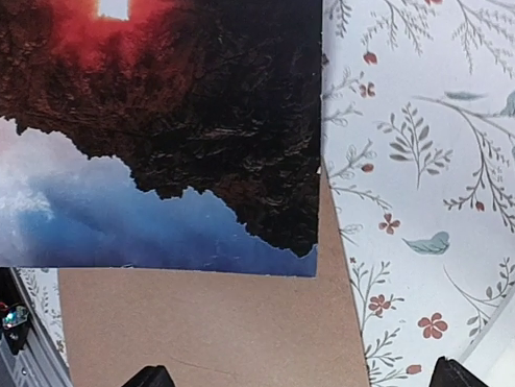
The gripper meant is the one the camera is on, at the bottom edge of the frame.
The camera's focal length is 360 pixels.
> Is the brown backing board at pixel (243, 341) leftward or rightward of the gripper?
Left
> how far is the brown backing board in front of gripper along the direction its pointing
Roughly 10.8 centimeters
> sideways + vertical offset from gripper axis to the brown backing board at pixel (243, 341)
3.6 centimeters to the left / 9.7 centimeters down
